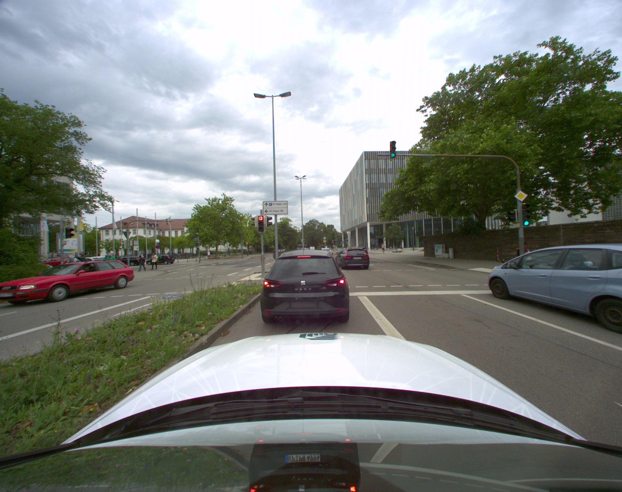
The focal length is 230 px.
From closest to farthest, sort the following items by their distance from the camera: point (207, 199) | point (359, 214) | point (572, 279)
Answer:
point (572, 279)
point (207, 199)
point (359, 214)

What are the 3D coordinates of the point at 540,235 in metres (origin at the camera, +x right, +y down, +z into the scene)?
(13.67, -0.58, 14.14)

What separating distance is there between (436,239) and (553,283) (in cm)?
2085

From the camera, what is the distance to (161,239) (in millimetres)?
58240

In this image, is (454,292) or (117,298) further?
(117,298)

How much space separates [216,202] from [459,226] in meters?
42.9

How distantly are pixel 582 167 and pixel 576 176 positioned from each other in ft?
12.4

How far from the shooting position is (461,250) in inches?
819

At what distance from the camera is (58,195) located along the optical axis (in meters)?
25.1

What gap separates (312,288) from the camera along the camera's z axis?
4.16 meters

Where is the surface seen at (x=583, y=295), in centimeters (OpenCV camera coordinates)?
(505, 94, 438)

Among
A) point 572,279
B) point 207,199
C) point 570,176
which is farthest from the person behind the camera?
point 207,199

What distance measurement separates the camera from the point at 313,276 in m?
4.15

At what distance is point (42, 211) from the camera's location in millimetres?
19858

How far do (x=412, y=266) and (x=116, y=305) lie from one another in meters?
16.6

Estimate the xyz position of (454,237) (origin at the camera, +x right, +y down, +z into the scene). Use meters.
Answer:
(12.91, -0.65, 21.56)

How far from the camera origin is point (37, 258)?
745 inches

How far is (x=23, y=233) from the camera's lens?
73.2 ft

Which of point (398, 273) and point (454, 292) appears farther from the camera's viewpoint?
point (398, 273)

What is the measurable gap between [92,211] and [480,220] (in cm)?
3740

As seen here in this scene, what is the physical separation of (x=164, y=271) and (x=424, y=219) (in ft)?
204

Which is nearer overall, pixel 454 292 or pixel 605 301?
pixel 605 301

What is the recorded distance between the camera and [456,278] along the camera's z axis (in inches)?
411
